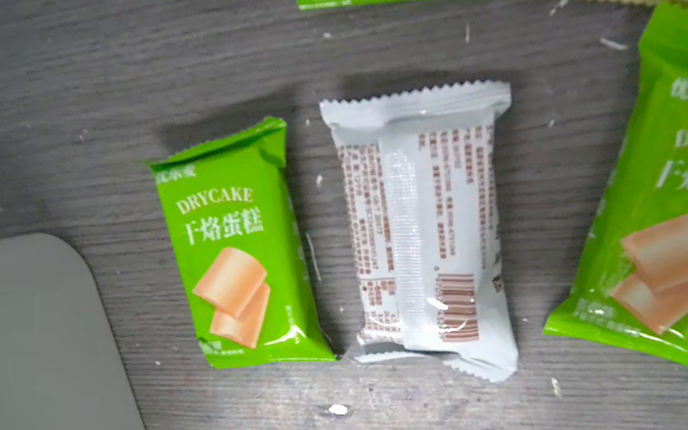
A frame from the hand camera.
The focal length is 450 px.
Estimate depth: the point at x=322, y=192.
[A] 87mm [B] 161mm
B
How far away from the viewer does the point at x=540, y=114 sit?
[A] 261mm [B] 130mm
B
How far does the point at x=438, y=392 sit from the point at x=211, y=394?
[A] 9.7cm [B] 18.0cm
A
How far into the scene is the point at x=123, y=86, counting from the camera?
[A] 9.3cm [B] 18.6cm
B
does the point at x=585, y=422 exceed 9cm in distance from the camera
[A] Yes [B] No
A
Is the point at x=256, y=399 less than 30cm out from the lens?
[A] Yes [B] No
A
